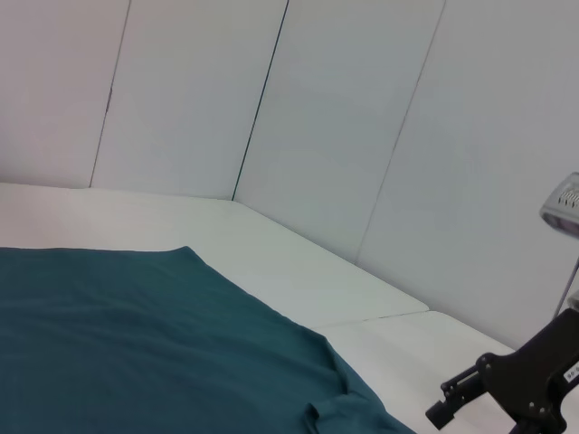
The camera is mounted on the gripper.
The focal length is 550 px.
Question: Tell me the distance between the camera and the table at pixel column 298, row 272.
Answer: 94.7 cm

Question: How far do you reckon the table at pixel column 298, row 272 is from the point at column 19, row 206?
Answer: 45.4 cm

Question: From the camera, how far is the point at column 393, row 167?
Answer: 104.3 cm

